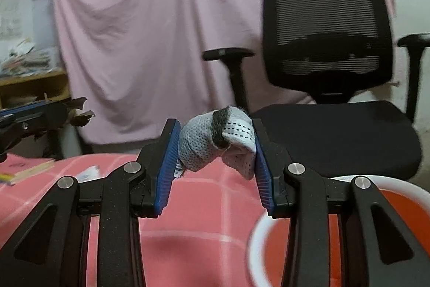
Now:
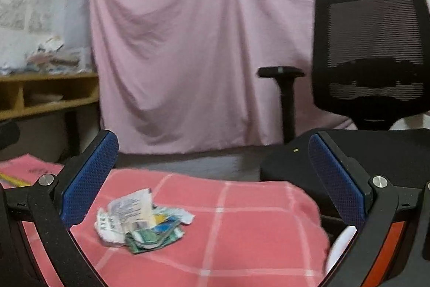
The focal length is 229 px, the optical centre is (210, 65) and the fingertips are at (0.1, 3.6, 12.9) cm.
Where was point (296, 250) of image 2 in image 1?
[218, 218]
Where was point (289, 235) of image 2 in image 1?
[214, 204]
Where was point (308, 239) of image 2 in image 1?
[231, 208]
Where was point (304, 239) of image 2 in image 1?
[228, 208]
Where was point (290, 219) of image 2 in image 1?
[218, 189]
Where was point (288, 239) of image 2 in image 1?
[212, 207]
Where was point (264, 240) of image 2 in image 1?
[189, 207]
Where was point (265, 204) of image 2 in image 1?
[198, 176]
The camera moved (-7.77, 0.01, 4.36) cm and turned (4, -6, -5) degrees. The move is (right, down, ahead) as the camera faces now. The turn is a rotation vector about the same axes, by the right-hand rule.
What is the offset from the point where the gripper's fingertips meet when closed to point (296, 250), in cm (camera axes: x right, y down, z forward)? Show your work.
Same point in image 1: (218, 218)
Lens distortion: too large to triangulate
Depth by eye ≈ 17.0 cm
Right of the camera ≈ 9.3 cm
Down from the camera ≈ 19.8 cm
Offset = (right, down, depth) − fingertips = (9.3, 19.8, 17.0) − (0.1, 3.6, 12.9) = (9.2, 16.2, 4.1) cm
Between the fingers? no
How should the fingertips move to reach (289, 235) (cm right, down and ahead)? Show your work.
Same point in image 1: (214, 204)
Lens distortion: too large to triangulate
Depth by eye ≈ 19.6 cm
Right of the camera ≈ 9.1 cm
Down from the camera ≈ 19.5 cm
Offset = (right, down, depth) − fingertips = (9.1, 19.5, 19.6) − (0.1, 3.6, 12.9) = (9.0, 15.9, 6.7) cm
Between the fingers? no
